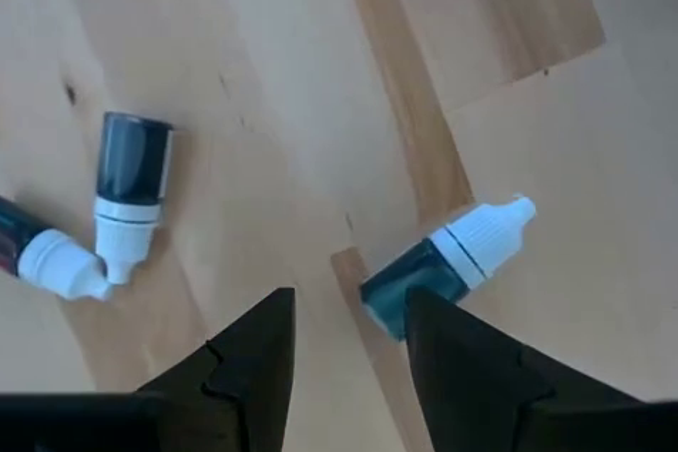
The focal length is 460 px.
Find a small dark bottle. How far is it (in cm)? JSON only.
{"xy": [4, 234], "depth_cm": 13.3}
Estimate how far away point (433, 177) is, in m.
0.127
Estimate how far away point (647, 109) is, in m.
0.116
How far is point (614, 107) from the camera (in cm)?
11.7
